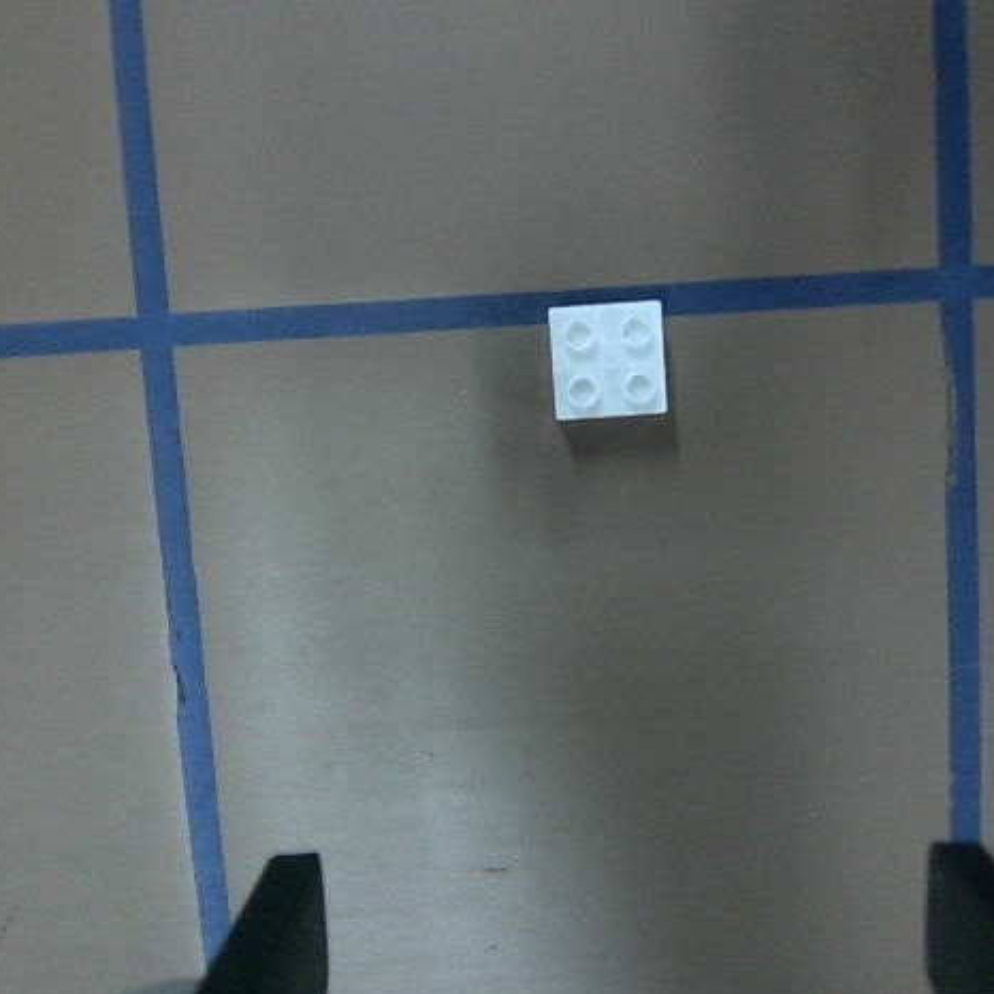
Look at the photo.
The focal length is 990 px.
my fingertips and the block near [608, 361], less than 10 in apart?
yes
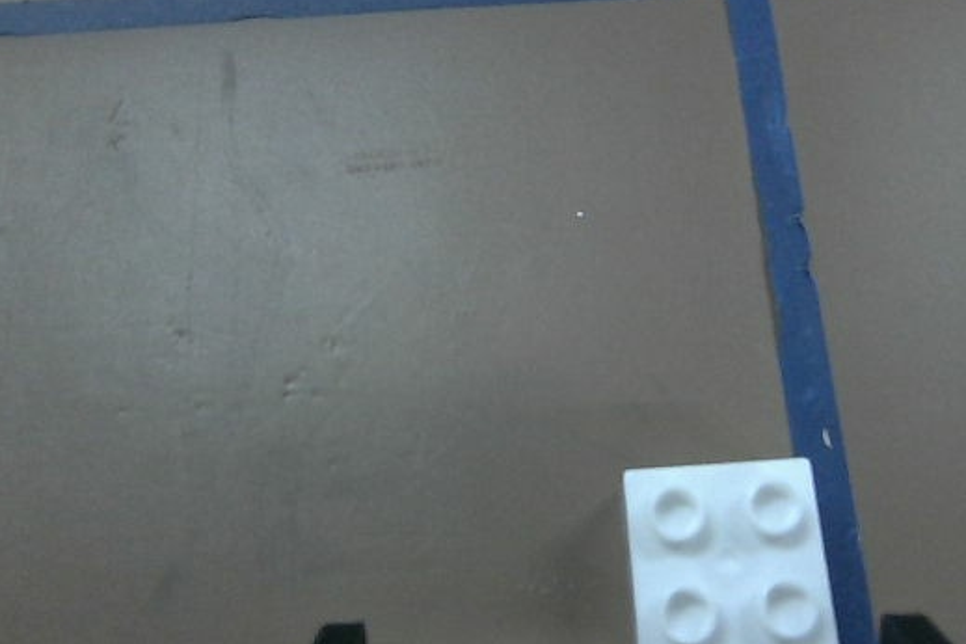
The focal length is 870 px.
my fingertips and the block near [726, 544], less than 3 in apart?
yes
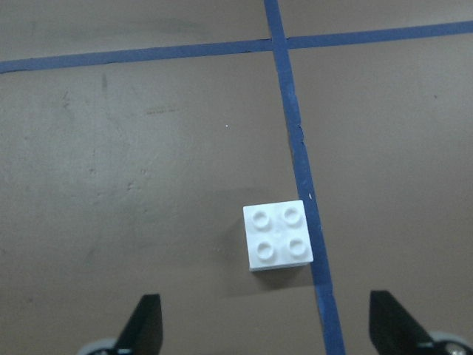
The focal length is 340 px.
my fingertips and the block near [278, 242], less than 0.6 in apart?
no
